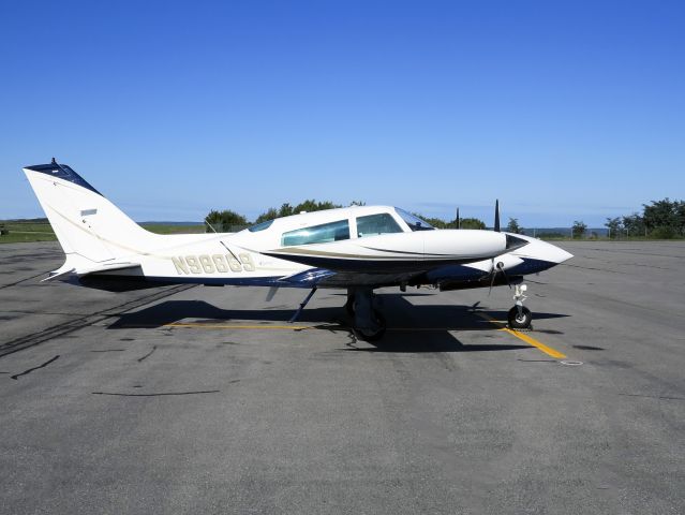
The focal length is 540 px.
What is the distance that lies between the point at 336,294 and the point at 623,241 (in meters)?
57.6

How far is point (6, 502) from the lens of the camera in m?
3.89

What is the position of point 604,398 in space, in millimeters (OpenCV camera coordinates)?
(3106, 1674, 6359)

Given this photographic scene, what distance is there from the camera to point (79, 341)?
31.7ft

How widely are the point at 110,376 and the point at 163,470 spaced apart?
342 cm

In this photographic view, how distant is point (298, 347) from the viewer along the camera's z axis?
929 cm

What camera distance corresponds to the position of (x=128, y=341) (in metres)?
9.68

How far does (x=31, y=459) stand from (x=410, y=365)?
4979mm

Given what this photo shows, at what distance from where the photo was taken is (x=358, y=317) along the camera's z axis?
9602 mm

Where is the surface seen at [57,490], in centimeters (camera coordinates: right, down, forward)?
(-217, 177, 407)

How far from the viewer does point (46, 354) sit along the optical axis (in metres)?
8.63

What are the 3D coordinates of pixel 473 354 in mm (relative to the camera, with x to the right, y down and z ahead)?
(2112, 1567, 8648)

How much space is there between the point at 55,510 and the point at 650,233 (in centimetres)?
8288

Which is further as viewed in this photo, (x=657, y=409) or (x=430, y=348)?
(x=430, y=348)

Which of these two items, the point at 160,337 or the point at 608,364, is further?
the point at 160,337

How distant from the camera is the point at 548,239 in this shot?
69688 mm

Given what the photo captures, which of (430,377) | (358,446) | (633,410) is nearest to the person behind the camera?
(358,446)

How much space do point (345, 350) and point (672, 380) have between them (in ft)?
15.6

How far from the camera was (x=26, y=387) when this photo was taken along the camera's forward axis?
680 cm

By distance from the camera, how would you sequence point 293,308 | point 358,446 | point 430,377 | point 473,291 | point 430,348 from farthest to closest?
point 473,291 > point 293,308 > point 430,348 > point 430,377 > point 358,446

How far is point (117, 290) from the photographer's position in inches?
437

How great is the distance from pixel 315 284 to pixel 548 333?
15.3 ft

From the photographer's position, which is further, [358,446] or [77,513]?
[358,446]
